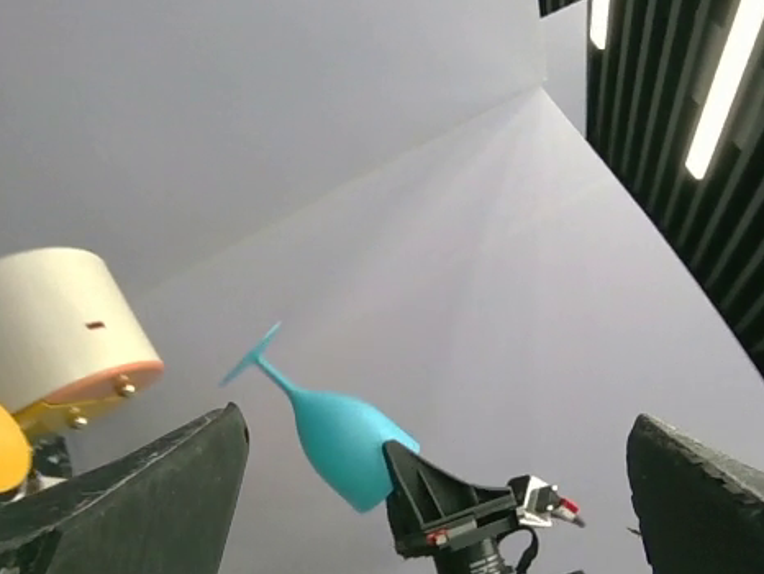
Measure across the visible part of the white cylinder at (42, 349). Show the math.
Real size: about 17.6 cm
Endpoints: (30, 252), (50, 403)
Size in pixels = sqrt((50 - 30)^2 + (403 - 252)^2) = 152 px
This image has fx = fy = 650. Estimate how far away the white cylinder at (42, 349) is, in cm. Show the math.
Depth = focal length * real size / size in pixels = 650 * 17.6 / 152 = 75.3 cm
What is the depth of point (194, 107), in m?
0.862
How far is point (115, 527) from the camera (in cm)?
9.1
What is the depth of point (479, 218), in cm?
102.8
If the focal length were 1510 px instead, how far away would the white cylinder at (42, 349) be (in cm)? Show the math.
Depth = focal length * real size / size in pixels = 1510 * 17.6 / 152 = 174.8 cm
